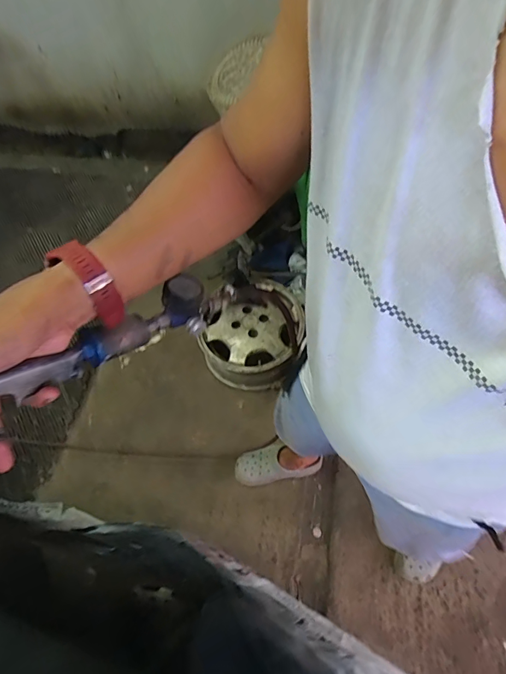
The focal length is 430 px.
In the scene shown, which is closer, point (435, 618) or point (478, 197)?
point (478, 197)

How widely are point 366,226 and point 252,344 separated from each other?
1.211 m

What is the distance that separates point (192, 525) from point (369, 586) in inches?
21.88

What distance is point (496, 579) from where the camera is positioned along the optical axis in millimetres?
1225

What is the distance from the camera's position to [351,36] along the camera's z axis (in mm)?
226

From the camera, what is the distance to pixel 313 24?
23.6 cm

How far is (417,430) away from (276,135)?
0.856 feet

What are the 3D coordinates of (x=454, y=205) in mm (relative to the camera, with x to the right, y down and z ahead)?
(106, -69, 225)

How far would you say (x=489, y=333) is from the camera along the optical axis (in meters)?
0.254

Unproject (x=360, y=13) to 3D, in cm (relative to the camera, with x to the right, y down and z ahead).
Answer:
(5.5, -16.4, 21.7)

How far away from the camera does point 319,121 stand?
0.280 metres

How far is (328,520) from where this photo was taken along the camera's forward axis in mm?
1359

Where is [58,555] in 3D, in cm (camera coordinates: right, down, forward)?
(-26.4, 29.6, 57.9)

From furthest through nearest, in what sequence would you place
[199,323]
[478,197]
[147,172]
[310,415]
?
[147,172] → [310,415] → [199,323] → [478,197]

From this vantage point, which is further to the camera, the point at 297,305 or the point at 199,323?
the point at 297,305

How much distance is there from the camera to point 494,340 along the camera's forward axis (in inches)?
10.03

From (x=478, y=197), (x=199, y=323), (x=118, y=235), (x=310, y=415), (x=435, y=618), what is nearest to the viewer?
(x=478, y=197)

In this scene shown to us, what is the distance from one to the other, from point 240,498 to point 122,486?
0.384m

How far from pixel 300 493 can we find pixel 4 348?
1.261 m

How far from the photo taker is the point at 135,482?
1409mm

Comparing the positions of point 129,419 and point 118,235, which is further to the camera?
point 129,419

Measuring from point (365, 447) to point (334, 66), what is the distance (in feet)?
1.036

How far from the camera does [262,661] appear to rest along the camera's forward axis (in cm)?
52.1
